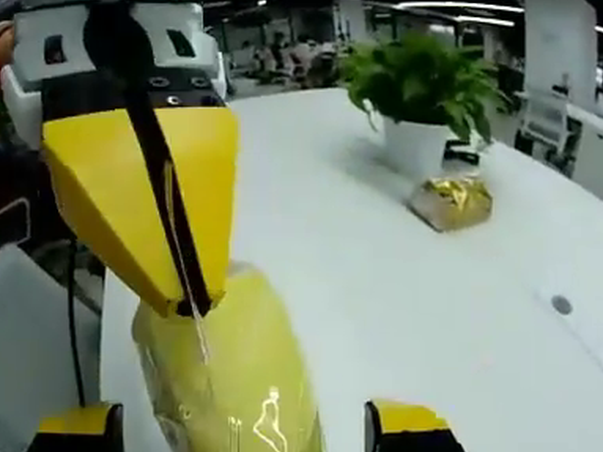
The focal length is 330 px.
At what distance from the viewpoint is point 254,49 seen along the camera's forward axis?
5161mm

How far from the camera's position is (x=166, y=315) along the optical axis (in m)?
0.056

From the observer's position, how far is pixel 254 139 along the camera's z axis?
1.012m

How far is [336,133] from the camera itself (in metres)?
1.030

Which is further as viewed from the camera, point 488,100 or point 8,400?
point 488,100

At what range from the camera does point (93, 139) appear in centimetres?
5.7

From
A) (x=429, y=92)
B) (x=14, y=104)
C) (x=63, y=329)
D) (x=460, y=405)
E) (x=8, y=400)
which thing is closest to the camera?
(x=14, y=104)

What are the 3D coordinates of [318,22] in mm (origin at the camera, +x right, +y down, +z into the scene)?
(451, -3567, 5074)

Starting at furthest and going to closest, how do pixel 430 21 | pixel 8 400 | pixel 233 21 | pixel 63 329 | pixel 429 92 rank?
pixel 233 21 > pixel 430 21 > pixel 429 92 > pixel 63 329 > pixel 8 400

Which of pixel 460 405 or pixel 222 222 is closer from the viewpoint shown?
pixel 222 222

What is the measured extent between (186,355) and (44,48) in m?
0.101

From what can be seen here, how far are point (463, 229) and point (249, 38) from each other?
5683 mm

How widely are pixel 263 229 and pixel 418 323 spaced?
295 millimetres

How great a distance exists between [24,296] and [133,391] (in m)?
0.164

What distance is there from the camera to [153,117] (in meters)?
0.073

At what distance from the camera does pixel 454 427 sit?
0.250 meters

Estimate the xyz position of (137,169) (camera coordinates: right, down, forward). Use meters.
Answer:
(-0.031, -0.012, 0.059)

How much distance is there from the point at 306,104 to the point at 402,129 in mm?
901

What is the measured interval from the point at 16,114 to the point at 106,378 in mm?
337

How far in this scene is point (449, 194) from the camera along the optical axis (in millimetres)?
515

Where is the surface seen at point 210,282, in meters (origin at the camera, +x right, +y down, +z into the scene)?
(-0.017, 0.010, 0.059)

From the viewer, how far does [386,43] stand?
0.603 meters

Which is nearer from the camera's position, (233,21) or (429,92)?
(429,92)
